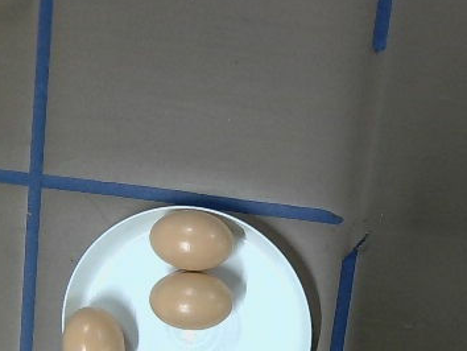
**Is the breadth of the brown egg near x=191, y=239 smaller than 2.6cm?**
nope

